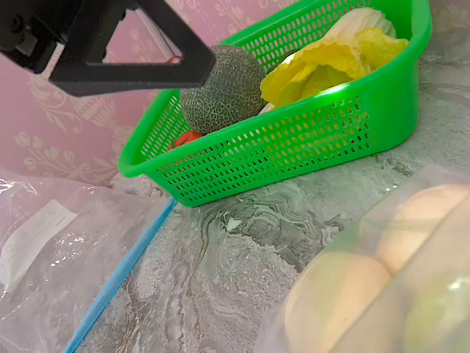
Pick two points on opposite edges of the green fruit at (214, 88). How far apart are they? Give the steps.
Real size ≈ 11.1 cm
Endpoints: (180, 103), (262, 69)
Apparent size = √((262 − 180)² + (103 − 69)²) = 89 px
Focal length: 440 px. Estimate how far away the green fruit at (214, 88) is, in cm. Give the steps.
Distance = focal length × real size ÷ apparent size = 440 × 11.1 ÷ 89 = 54.9 cm
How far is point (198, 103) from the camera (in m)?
0.545
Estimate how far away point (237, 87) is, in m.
0.538
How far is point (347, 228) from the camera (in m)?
0.398
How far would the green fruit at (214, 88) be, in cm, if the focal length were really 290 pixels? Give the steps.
Distance = focal length × real size ÷ apparent size = 290 × 11.1 ÷ 89 = 36.2 cm
